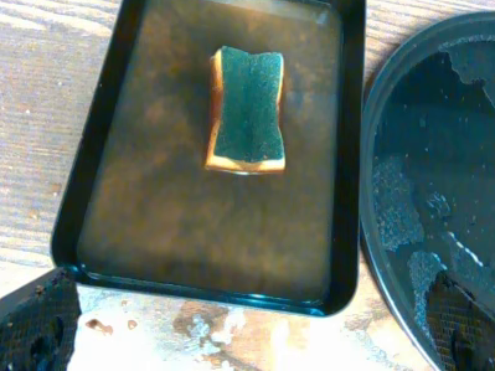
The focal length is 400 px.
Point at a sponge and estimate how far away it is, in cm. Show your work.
Position in the image: (246, 140)
Opposite edges: (244, 173), (251, 54)
Size in the image = sqrt((251 - 244)^2 + (173 - 54)^2) = 119 px
Physical size ≈ 9.0 cm
Depth = focal length * physical size / size in the image = 400 * 9.0 / 119 = 30.3 cm
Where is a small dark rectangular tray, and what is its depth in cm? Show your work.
Position in the image: (171, 228)
Opposite edges: (92, 104), (359, 140)
Size in the image = sqrt((359 - 92)^2 + (140 - 104)^2) = 269 px
Physical size ≈ 18.7 cm
Depth = focal length * physical size / size in the image = 400 * 18.7 / 269 = 27.8 cm
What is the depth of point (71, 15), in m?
0.323
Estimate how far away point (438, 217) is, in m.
0.314
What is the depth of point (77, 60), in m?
0.311
